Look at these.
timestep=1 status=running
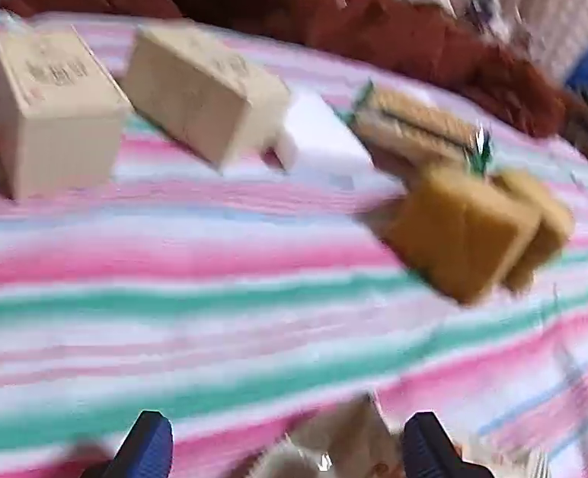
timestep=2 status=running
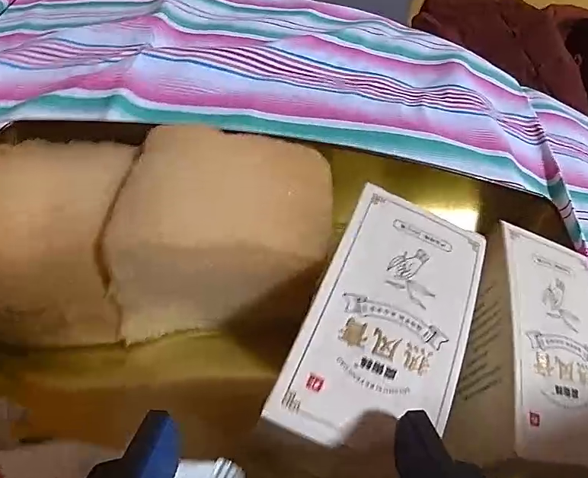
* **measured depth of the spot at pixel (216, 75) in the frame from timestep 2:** 30.5 centimeters
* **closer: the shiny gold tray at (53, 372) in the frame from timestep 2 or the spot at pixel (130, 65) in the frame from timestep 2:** the shiny gold tray at (53, 372) in the frame from timestep 2
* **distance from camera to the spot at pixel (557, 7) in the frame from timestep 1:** 125.4 centimeters
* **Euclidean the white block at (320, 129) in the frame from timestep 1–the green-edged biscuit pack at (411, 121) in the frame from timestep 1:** 7.6 centimeters
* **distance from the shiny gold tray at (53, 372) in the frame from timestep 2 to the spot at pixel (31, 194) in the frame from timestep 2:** 7.1 centimeters
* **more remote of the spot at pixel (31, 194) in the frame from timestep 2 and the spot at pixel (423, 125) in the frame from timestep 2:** the spot at pixel (423, 125) in the frame from timestep 2
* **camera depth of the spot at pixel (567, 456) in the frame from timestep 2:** 12.0 centimeters
